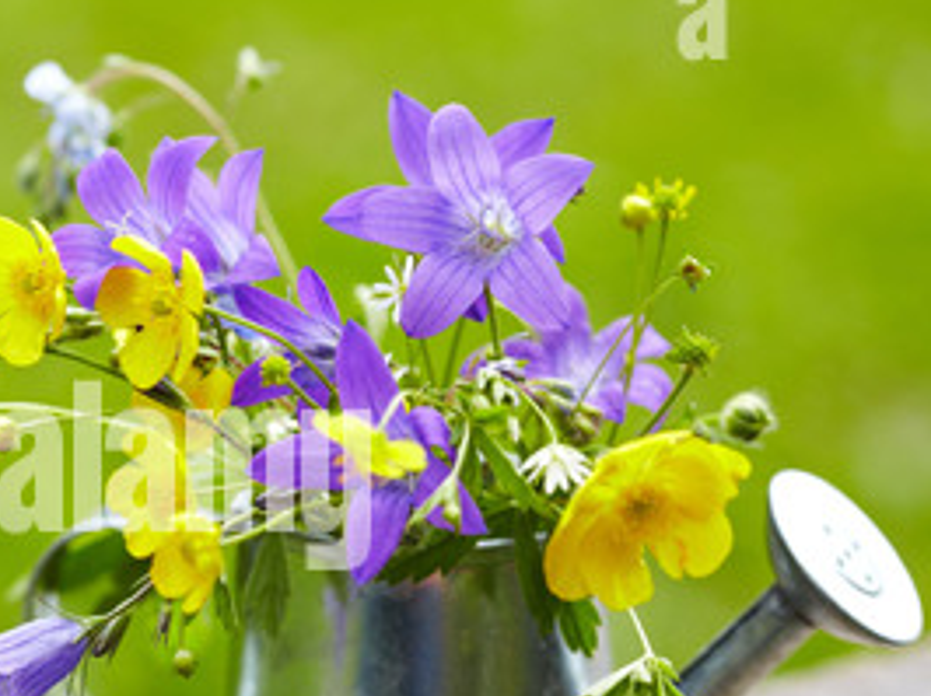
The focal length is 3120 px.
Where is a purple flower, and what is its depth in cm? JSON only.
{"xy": [467, 218], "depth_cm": 39.6}
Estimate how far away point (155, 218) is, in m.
0.407
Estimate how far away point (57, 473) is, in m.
0.440
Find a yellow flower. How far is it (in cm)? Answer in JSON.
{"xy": [645, 519], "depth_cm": 38.8}
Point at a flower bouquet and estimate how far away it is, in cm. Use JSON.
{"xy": [316, 403], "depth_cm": 40.2}
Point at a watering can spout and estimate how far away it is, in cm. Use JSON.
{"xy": [796, 606], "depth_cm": 42.3}
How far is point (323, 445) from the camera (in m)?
0.386
